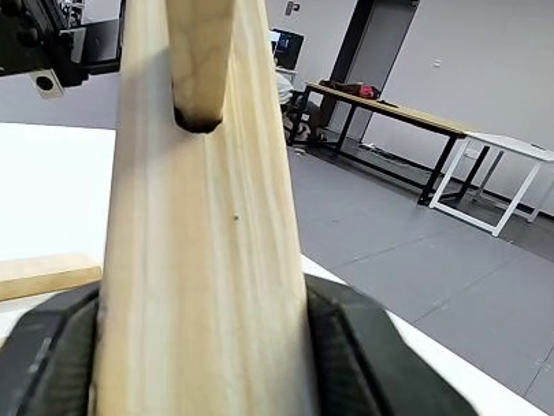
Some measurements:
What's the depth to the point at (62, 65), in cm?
17.9 cm
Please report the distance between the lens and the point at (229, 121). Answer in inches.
4.0 in
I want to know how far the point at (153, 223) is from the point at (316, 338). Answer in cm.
4.0 cm
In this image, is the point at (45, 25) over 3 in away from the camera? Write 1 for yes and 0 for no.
1
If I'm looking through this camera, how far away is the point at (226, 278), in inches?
3.2 in
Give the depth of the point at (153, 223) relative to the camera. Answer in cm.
8.5 cm
